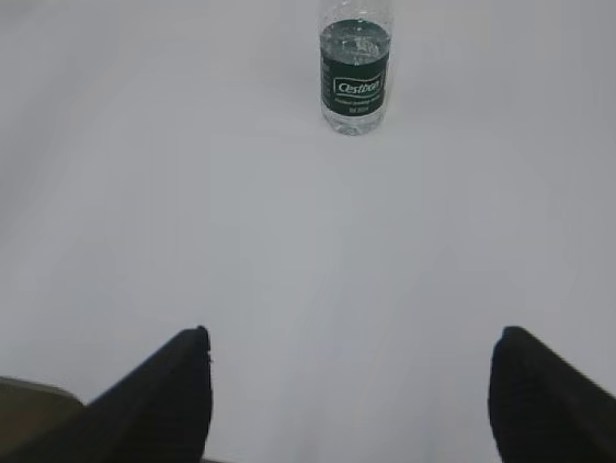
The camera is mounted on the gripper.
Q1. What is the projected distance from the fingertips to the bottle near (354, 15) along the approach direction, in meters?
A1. 0.338

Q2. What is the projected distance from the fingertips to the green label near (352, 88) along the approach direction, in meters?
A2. 0.356

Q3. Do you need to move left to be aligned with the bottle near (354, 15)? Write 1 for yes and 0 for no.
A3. 0

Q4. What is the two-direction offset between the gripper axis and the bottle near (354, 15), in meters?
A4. 0.012 right; 0.053 up

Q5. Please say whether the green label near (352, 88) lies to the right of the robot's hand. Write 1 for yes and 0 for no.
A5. 1

